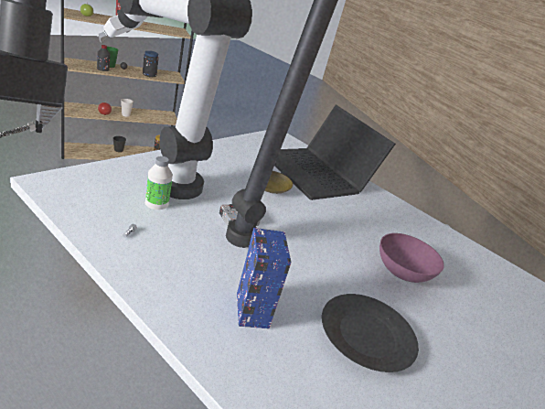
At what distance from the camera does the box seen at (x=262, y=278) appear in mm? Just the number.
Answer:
797
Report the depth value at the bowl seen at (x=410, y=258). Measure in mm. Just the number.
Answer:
1181
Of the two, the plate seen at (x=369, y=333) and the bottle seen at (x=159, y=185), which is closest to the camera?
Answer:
plate
